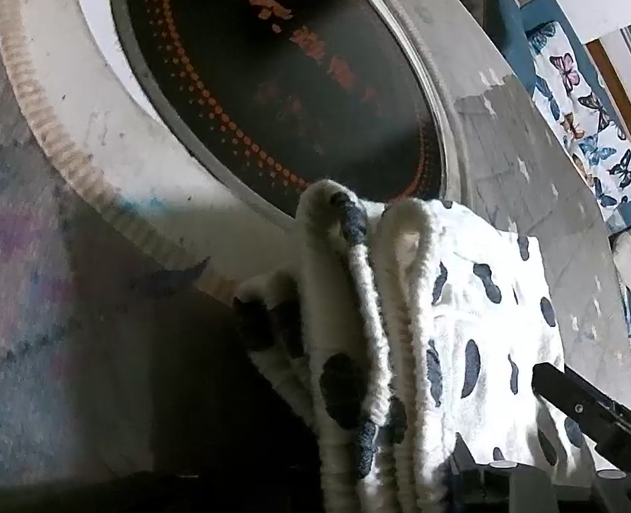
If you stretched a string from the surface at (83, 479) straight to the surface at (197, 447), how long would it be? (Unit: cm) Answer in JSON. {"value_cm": 3.9}
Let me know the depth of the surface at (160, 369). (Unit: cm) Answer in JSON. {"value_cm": 14.5}
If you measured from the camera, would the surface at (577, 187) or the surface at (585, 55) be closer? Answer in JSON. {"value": "surface at (577, 187)"}
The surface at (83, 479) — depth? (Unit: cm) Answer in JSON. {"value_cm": 11.4}
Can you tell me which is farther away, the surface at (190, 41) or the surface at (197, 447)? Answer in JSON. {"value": "surface at (190, 41)"}
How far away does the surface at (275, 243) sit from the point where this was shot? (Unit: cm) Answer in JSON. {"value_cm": 20.1}
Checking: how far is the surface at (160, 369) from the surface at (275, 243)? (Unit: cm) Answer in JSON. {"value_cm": 7.5}
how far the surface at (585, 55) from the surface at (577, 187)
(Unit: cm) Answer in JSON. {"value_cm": 174.4}
